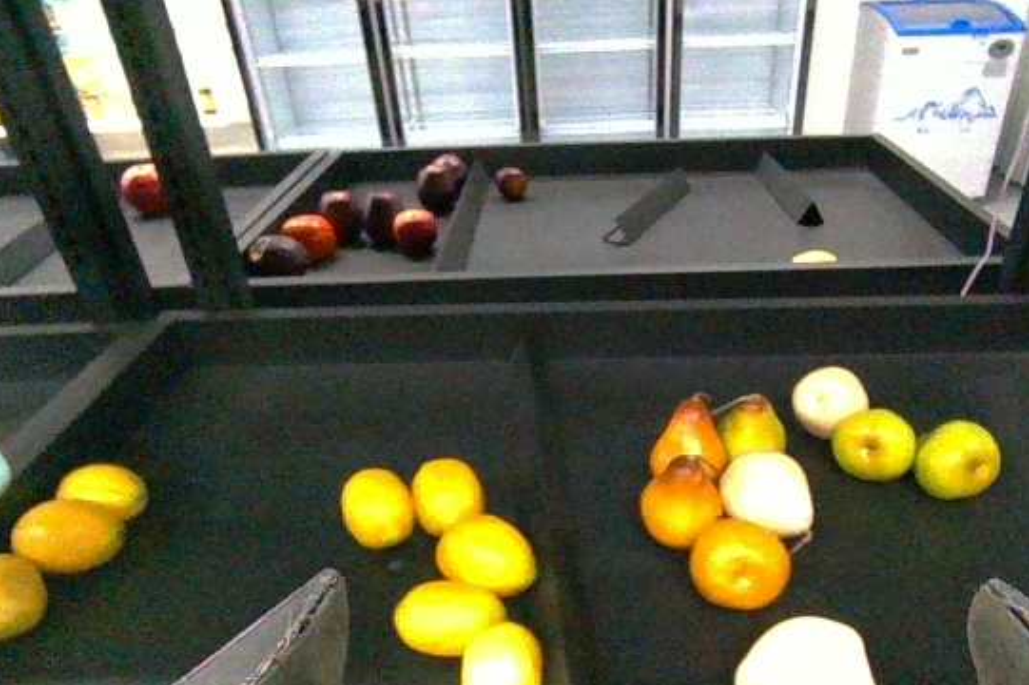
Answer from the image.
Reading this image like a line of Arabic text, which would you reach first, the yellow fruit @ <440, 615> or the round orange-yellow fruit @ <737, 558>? the round orange-yellow fruit
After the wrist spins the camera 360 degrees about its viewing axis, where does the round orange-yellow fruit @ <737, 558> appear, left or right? right
